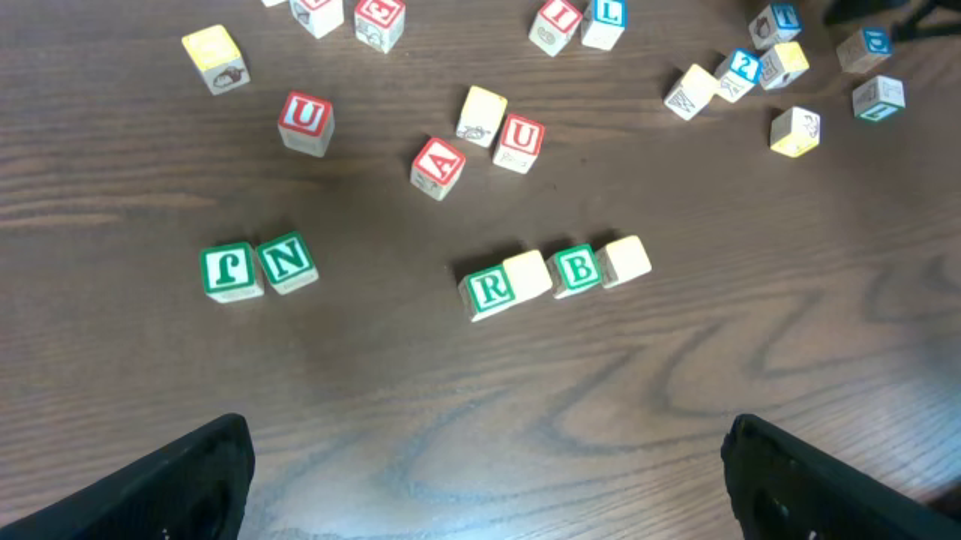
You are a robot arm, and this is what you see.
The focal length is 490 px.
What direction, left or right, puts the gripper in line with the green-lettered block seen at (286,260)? From what I can see, left.
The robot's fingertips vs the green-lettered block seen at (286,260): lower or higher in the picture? In the picture, the robot's fingertips appear lower than the green-lettered block seen at (286,260).
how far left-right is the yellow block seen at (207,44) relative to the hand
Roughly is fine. It comes to 20 cm left.
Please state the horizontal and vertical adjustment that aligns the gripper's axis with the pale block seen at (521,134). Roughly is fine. It needs 3 cm right and 0 cm up.
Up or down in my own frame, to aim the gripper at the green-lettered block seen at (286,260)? Move down.
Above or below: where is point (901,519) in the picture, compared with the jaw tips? In the picture, point (901,519) is below the jaw tips.
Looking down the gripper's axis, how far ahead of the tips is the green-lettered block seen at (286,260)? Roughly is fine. 22 cm forward.
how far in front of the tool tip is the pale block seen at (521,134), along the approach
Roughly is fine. About 31 cm, forward only.
